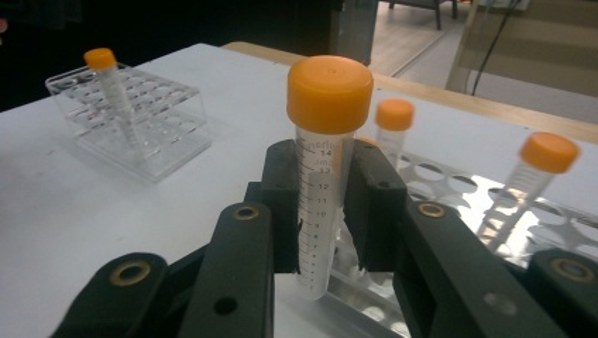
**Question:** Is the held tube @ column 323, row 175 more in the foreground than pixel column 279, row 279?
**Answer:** Yes

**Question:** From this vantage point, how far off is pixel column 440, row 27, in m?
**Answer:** Estimated at 3.164m.

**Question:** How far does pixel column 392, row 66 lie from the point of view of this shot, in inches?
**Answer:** About 92.2in.

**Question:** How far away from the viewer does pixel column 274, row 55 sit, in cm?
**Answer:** Around 64.0cm.

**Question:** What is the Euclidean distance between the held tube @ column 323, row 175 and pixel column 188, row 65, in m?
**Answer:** approx 0.549m

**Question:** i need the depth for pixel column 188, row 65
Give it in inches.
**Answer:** 21.7in, roughly.

